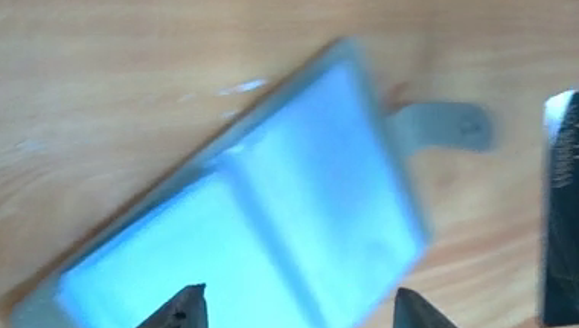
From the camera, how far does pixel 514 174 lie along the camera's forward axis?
0.346 m

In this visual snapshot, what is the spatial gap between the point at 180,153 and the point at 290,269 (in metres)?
0.059

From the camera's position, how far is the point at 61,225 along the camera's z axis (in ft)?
0.642

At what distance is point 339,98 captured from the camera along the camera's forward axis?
0.826 feet

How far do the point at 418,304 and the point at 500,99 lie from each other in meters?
0.227

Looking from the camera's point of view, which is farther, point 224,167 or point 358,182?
point 358,182

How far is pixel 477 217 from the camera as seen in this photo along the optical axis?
12.91 inches

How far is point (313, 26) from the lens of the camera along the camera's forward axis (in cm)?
25.1

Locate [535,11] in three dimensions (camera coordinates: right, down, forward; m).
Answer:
(0.127, -0.078, 0.345)

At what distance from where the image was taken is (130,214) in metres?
0.208

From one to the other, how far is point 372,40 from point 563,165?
0.371ft

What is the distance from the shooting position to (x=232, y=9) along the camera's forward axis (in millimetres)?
229

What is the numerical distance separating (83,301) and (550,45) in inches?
11.05

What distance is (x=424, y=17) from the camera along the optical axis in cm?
29.1

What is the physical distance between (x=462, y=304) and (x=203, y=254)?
0.165 meters

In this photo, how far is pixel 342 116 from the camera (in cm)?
25.3

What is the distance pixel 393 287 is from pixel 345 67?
0.331 feet

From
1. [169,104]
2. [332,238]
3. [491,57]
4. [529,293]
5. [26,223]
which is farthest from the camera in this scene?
[529,293]

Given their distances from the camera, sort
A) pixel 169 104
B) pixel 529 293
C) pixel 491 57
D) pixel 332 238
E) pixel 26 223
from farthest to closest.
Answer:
pixel 529 293, pixel 491 57, pixel 332 238, pixel 169 104, pixel 26 223

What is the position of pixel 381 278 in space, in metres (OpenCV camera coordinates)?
(0.039, 0.048, 0.274)

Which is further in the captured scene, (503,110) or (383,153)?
(503,110)

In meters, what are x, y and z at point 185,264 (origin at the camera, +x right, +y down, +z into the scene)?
(-0.034, 0.033, 0.212)

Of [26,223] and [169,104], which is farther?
[169,104]
